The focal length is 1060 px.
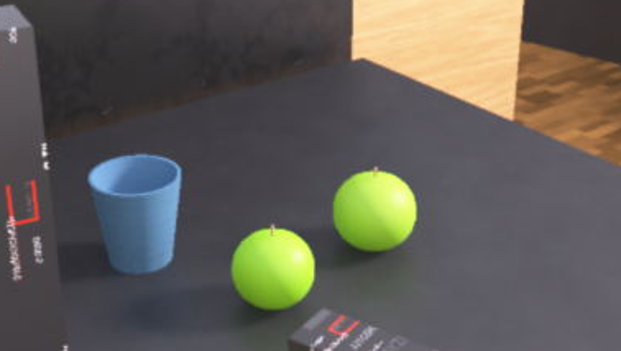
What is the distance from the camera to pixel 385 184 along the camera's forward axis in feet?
3.307

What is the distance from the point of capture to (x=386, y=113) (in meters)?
1.344

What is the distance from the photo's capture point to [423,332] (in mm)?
917

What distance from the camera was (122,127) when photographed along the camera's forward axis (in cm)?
130.4

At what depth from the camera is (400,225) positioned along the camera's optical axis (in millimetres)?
1003

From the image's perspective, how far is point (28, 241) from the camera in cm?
75.5

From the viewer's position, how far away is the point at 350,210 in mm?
1002

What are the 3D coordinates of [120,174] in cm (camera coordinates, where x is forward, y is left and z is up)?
(101.9, 18.4, 0.1)

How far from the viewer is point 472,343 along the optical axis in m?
0.903
